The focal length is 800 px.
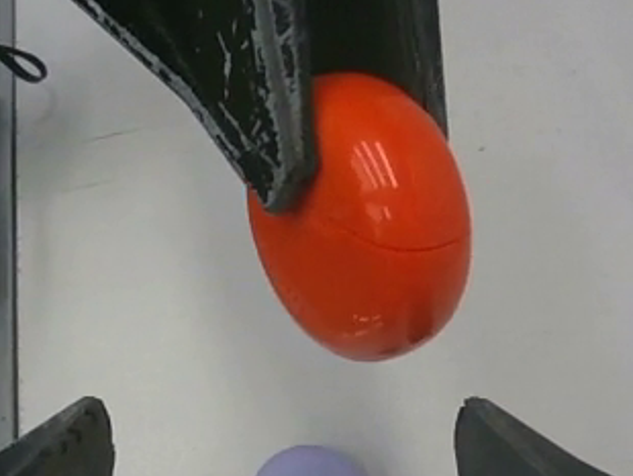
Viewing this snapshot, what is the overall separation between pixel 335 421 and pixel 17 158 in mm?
275

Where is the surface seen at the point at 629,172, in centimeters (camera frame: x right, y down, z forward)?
(17.2, -3.5, 44.7)

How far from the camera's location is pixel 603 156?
457 mm

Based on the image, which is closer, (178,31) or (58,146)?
(178,31)

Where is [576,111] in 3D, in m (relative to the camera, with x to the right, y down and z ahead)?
(0.154, -0.074, 0.483)

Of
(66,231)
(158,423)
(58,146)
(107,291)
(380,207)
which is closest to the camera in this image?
(380,207)

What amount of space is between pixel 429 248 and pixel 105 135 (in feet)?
1.374

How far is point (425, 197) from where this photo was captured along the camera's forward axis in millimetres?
119

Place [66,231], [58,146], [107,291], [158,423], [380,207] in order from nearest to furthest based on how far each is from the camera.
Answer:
[380,207], [158,423], [107,291], [66,231], [58,146]

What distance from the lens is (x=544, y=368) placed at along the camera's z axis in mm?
369

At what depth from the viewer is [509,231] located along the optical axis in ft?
1.398

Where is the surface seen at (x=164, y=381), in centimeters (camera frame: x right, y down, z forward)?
(-7.4, 7.0, 38.1)

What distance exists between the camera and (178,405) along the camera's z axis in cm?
37.2

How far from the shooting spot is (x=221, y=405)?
370mm

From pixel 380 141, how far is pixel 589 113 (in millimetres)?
394

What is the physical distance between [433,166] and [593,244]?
32.1 centimetres

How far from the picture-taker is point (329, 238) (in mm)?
125

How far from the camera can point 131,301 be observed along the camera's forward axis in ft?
1.363

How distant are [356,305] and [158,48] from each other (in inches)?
2.25

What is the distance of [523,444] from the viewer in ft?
0.379

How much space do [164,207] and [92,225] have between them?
0.138ft

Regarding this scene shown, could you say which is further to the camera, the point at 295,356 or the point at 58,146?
the point at 58,146

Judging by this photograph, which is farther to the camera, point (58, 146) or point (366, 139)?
point (58, 146)
